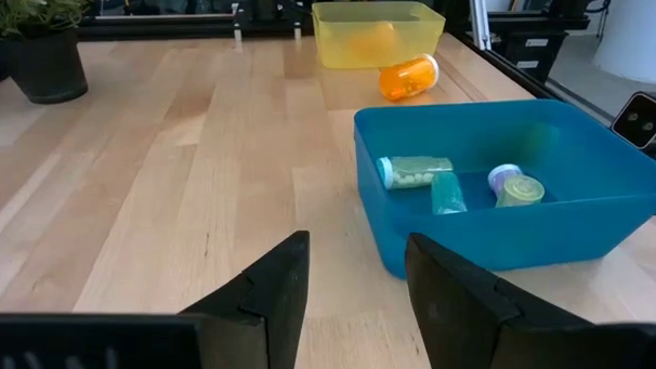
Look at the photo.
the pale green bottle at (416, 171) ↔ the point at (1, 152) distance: 399 millimetres
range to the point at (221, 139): 368 millimetres
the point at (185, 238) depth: 258 millimetres
